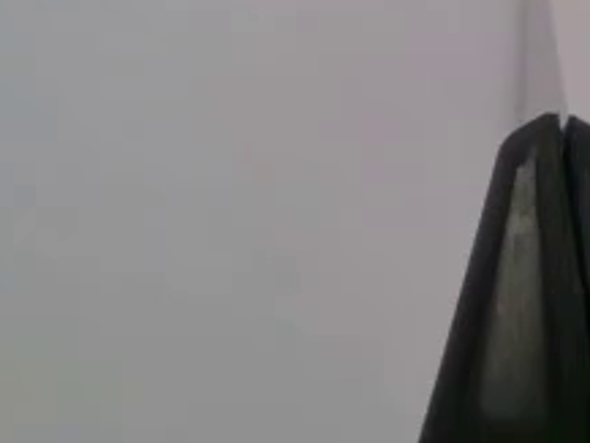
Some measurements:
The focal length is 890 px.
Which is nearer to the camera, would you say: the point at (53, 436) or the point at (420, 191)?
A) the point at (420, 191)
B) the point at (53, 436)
A) the point at (420, 191)
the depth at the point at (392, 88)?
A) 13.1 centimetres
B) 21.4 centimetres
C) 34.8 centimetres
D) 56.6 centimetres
D) 56.6 centimetres
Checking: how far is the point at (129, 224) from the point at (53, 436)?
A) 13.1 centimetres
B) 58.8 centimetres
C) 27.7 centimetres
C) 27.7 centimetres
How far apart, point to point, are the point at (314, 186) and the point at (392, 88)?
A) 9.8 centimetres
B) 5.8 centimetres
A) 9.8 centimetres
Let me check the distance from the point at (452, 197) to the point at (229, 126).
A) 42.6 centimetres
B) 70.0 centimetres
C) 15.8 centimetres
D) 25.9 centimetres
C) 15.8 centimetres
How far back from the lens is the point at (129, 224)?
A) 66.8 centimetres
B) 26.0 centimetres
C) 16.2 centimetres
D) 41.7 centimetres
A) 66.8 centimetres
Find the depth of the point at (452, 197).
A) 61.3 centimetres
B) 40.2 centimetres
A) 61.3 centimetres
